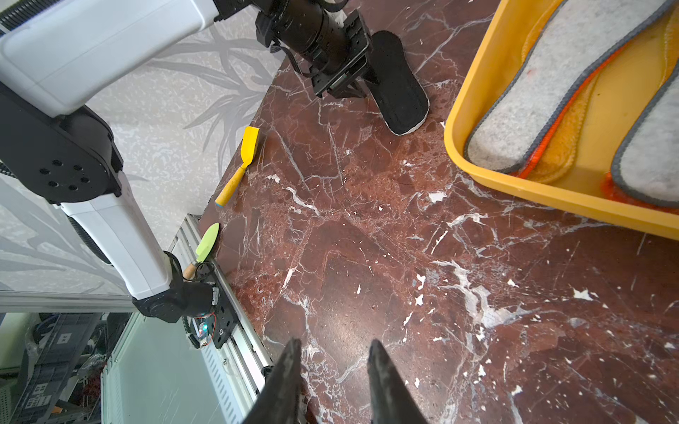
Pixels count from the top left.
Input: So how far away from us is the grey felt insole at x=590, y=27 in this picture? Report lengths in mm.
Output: 237 millimetres.
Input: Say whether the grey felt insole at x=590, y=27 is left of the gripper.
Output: No.
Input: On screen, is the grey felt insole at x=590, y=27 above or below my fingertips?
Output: Above.
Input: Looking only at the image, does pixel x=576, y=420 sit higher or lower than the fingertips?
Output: Lower.
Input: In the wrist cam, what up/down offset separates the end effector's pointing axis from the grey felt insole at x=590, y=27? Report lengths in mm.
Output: Up by 136 millimetres.
